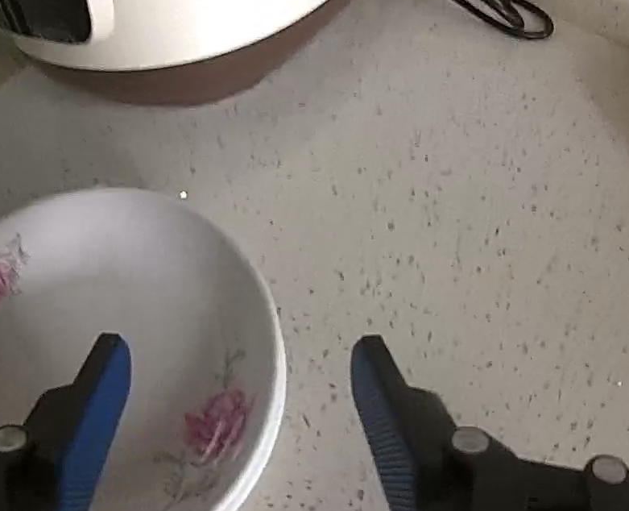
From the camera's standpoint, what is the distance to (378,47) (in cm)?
34.3

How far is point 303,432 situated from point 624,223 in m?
0.211

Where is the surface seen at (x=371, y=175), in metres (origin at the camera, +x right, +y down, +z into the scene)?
(0.032, -0.043, 0.267)

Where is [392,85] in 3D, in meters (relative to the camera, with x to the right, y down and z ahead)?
(0.055, -0.112, 0.317)

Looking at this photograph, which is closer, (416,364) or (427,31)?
(416,364)

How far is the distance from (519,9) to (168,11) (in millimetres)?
303

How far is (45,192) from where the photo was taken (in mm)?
259

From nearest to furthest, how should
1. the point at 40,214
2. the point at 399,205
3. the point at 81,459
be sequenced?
the point at 81,459, the point at 40,214, the point at 399,205

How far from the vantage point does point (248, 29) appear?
23.8cm

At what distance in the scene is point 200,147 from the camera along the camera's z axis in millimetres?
281

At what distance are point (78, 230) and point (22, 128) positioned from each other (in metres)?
0.173

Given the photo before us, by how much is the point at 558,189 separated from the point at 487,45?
152 mm

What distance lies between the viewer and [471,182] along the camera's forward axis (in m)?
0.264

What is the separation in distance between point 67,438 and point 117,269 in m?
0.121

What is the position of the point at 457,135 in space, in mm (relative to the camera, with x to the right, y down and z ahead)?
(88, -70, 286)

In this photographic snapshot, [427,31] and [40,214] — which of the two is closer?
[40,214]

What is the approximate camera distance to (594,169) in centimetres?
27.1

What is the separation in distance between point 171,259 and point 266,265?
0.174 ft

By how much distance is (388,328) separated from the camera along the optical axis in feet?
0.696

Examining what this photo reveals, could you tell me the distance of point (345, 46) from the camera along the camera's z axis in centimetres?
34.4

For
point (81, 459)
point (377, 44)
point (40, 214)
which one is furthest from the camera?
point (377, 44)

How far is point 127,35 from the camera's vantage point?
217mm
